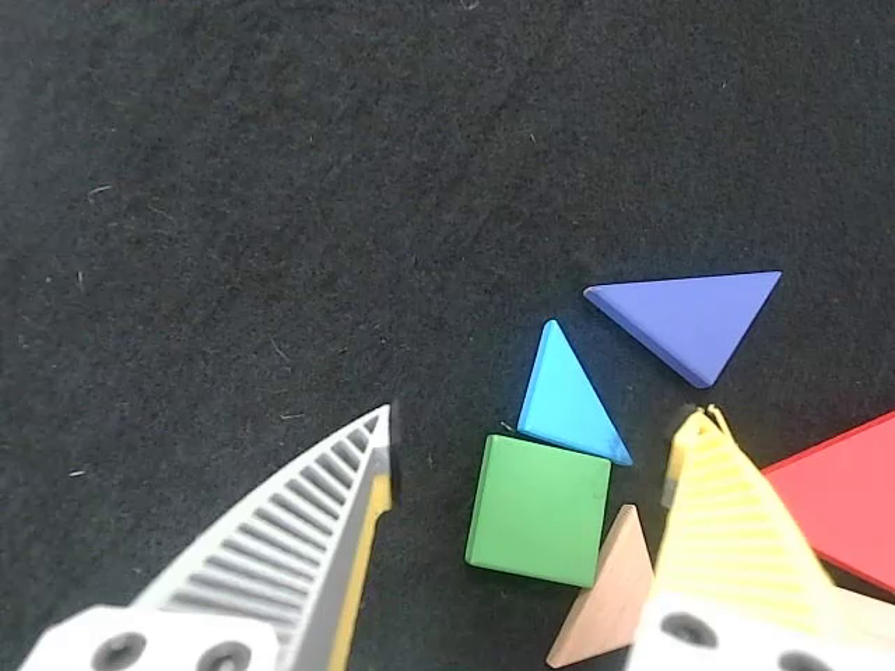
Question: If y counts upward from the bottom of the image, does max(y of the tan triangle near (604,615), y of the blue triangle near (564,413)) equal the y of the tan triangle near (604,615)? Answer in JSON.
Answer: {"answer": "no"}

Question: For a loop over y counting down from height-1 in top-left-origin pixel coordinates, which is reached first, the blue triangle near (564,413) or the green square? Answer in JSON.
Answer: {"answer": "the green square"}

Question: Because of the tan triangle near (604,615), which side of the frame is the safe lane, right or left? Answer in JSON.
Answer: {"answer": "left"}

